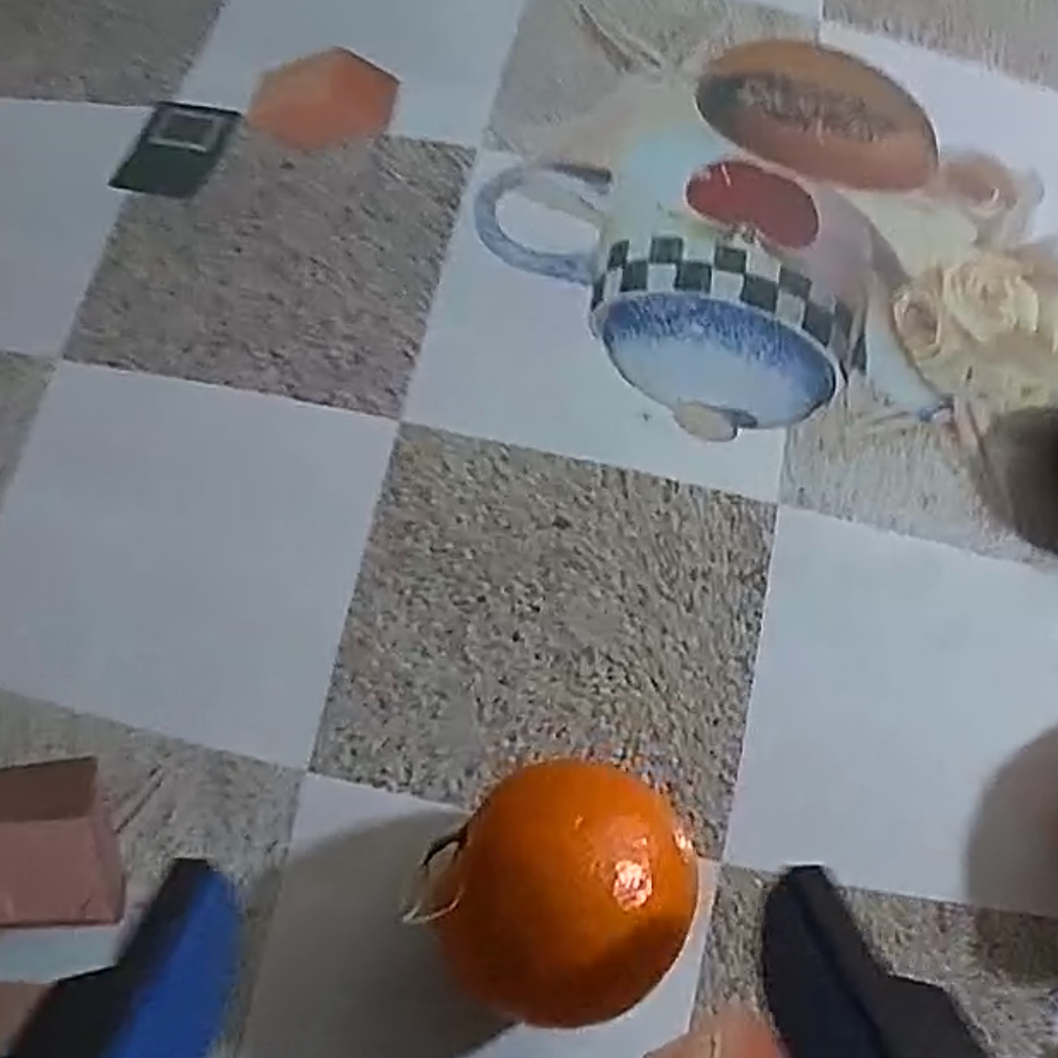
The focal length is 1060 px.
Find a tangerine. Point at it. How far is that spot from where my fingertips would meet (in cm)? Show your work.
Where the fingertips would meet: at (485, 875), depth ~ 13.1 cm
Tangerine: at (570, 890), depth ~ 12.7 cm
Ahead = object depth - fingertip depth = 12.7 - 13.1 = -0.4 cm
Right of the fingertips ~ 1.1 cm
Down from the fingertips ~ 0.1 cm
Straight-line distance = sqrt(ahead**2 + right**2 + down**2) = sqrt((-0.4)**2 + 1.1**2 + 0.1**2) = 1.2 cm
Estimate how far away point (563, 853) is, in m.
0.128
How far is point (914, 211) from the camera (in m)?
0.196
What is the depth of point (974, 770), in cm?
16.6
